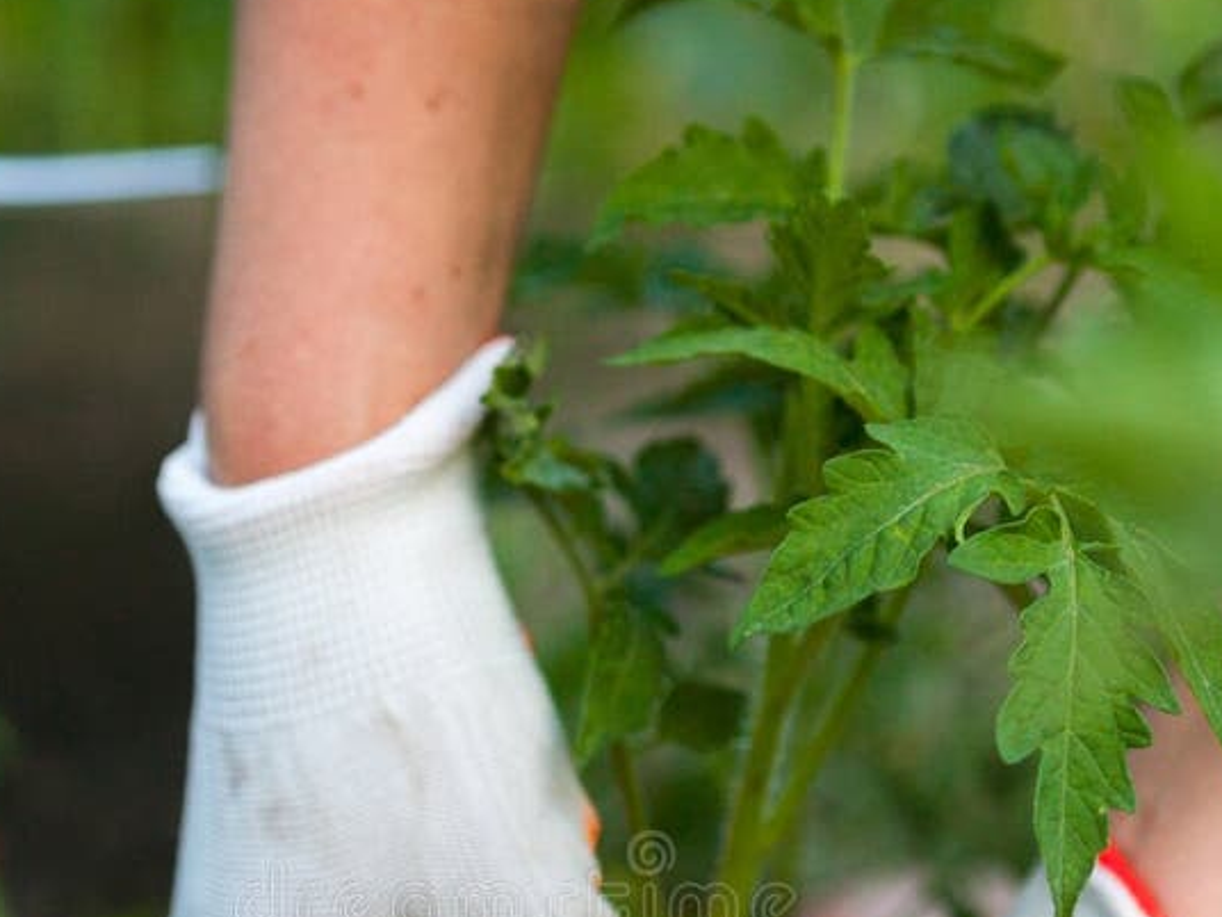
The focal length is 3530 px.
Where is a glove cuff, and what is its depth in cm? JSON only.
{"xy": [343, 569], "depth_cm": 68.8}
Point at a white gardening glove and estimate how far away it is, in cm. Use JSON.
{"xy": [411, 890], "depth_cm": 69.0}
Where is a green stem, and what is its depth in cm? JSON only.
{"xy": [735, 893], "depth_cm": 69.7}
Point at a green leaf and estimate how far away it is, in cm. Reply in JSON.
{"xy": [1079, 712], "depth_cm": 56.0}
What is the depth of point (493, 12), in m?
0.688
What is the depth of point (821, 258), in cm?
63.1
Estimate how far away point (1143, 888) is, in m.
0.667
